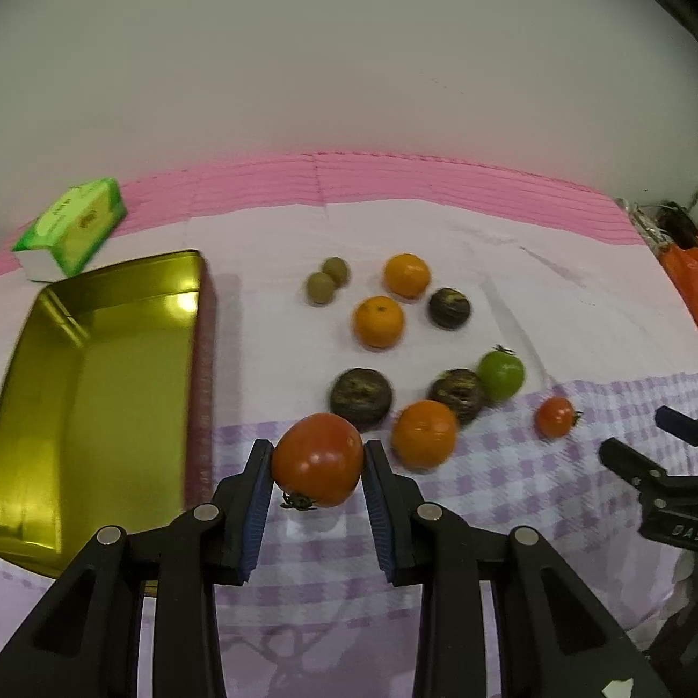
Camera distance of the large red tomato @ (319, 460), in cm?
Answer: Roughly 10.2 centimetres.
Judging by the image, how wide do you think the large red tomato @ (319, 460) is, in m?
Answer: The large red tomato @ (319, 460): about 0.030 metres.
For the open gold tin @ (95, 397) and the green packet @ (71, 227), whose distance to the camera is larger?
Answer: Probably the green packet.
